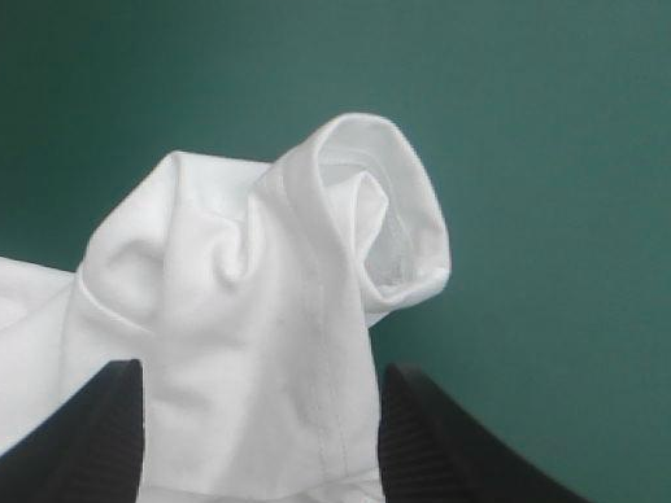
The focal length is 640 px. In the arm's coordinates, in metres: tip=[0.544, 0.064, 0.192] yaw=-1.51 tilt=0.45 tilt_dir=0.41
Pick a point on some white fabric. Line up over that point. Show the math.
White fabric: at (236, 275)
Where the gripper would land: (304, 349)
Offset right in the picture ≈ -0.018 m
Offset up in the picture ≈ 0.026 m
Picture right, in the arm's axes = (cos(yaw), sin(yaw)) = (cos(-1.51), sin(-1.51)) = (0.061, -0.998)
Picture up, in the arm's axes = (-sin(yaw), cos(yaw)) = (0.998, 0.061)
Move = offset right × picture right + offset up × picture up = -0.018 × (0.061, -0.998) + 0.026 × (0.998, 0.061) = (0.025, 0.020) m
Target = tip + move = (0.544, 0.064) + (0.025, 0.020) = (0.569, 0.084) m
Distance to move = √(0.025² + 0.020²) = 0.032 m
Lined up already (within 0.02 m)? 0.032 ≥ 0.02, so no
